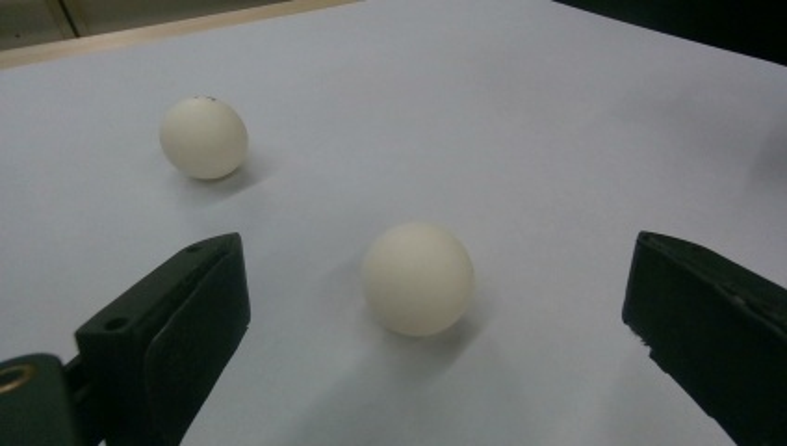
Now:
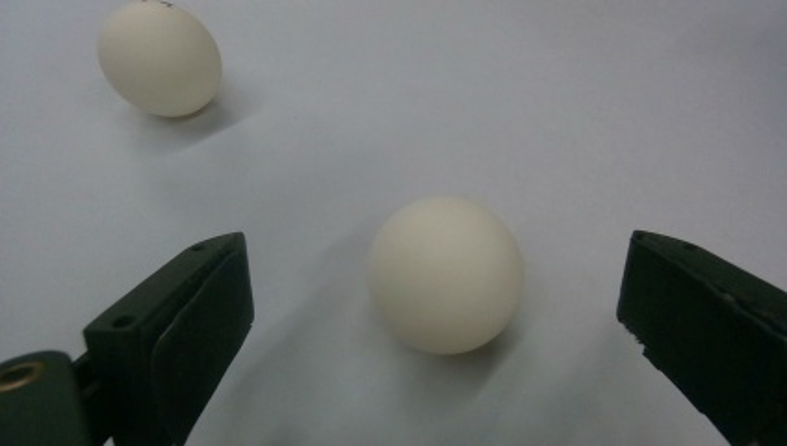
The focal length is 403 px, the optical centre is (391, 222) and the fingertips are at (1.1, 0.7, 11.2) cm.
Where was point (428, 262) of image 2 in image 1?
[400, 263]
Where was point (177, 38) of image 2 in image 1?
[215, 120]
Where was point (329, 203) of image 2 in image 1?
[329, 239]
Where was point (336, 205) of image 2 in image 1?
[335, 240]
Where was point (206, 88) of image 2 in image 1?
[235, 157]
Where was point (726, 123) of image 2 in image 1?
[647, 171]
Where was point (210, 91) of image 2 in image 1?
[238, 160]
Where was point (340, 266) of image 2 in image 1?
[337, 285]
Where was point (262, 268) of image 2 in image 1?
[275, 288]
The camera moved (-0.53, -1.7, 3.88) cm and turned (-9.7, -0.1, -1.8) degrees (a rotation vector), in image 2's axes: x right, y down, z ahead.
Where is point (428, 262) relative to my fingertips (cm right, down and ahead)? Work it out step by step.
Same point in image 1: (400, 263)
Lens distortion: small
Corrected for the turn = (400, 263) rotated by (9.7, 0.1, 1.8) degrees = (400, 195)
Parallax in y = 195 - 262 = -67 px
Pixels from centre = 195 - 222 = -27 px
Depth = (focal length * move down - pixels from centre * move ahead) / parallax = (403 * (-1.7) - (-27) * 3.88) / (-67) = (-685.1 - (-104.76)) / (-67) = -580.34 / (-67) = 8.7 cm
Right of the camera = (x - centre x) * depth / focal length = (428 - 391) * 8.7 / 403 = 0.8 cm
Down from the camera = (y - centre y) * depth / focal length = (262 - 222) * 8.7 / 403 = 0.9 cm
From the fingertips = (right, down, depth) - fingertips = (0.8, 0.9, 8.7) - (1.1, 0.7, 11.2) = (-0.3, 0.2, -2.5) cm
Between the fingers? maybe
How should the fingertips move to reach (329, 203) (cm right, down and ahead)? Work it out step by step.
Same point in image 1: (329, 239)
Lens distortion: small
Corrected for the turn = (329, 239) rotated by (9.7, 0.1, 1.8) degrees = (330, 169)
Parallax in y = 169 - 203 = -34 px
Pixels from centre = 169 - 222 = -53 px
Depth = (focal length * move down - pixels from centre * move ahead) / parallax = (403 * (-1.7) - (-53) * 3.88) / (-34) = (-685.1 - (-205.64)) / (-34) = -479.46 / (-34) = 14.1 cm
Right of the camera = (x - centre x) * depth / focal length = (329 - 391) * 14.1 / 403 = -2.2 cm
Down from the camera = (y - centre y) * depth / focal length = (203 - 222) * 14.1 / 403 = -0.7 cm
From the fingertips = (right, down, depth) - fingertips = (-2.2, -0.7, 14.1) - (1.1, 0.7, 11.2) = (-3.3, -1.4, 2.9) cm
Between the fingers? no
